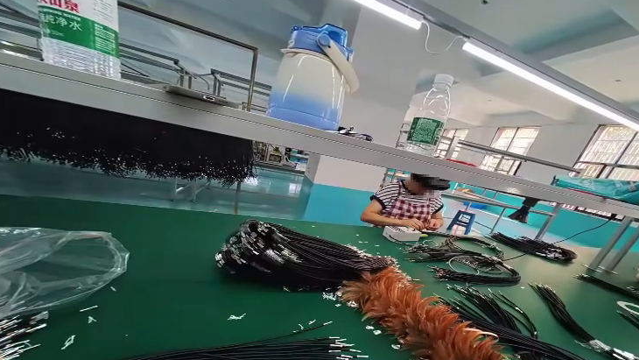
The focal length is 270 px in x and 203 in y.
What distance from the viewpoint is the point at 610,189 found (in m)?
0.751

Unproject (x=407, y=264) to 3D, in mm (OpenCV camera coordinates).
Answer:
(305, 397, 884)

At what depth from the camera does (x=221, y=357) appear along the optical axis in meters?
0.384

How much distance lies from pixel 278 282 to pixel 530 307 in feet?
2.409

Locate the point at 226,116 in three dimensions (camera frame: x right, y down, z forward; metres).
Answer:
(-0.109, -0.099, 0.412)

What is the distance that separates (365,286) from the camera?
1.943ft

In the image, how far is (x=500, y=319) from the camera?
53.3 centimetres

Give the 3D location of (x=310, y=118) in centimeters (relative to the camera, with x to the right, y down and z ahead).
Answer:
(-0.8, -12.6, 49.9)

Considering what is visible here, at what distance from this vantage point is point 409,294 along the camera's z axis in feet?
1.673

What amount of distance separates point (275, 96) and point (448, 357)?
2.087 ft

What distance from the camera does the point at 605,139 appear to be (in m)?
5.772

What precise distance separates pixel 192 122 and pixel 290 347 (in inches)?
18.04

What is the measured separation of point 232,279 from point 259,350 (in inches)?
11.02

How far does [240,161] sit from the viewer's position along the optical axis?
1984 mm

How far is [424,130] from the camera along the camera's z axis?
1.640 feet

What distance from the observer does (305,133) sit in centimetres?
43.7
